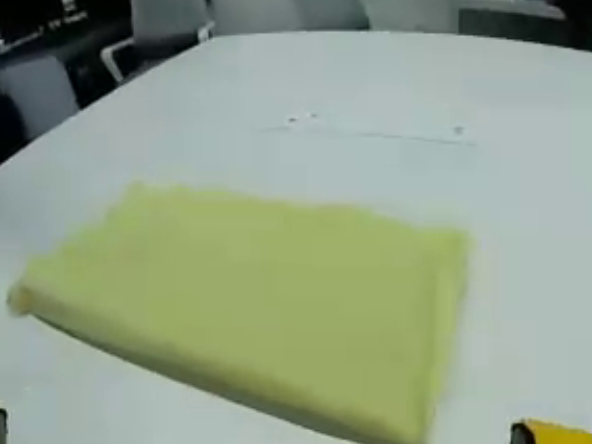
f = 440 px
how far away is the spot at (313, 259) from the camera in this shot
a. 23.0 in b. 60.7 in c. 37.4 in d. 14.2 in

d

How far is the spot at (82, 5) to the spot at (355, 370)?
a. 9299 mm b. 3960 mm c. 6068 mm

b

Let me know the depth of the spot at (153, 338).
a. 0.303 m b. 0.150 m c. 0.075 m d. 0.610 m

a

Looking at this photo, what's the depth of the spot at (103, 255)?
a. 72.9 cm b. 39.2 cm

b

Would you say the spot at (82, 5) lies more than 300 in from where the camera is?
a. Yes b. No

b

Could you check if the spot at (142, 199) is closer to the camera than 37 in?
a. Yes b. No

a

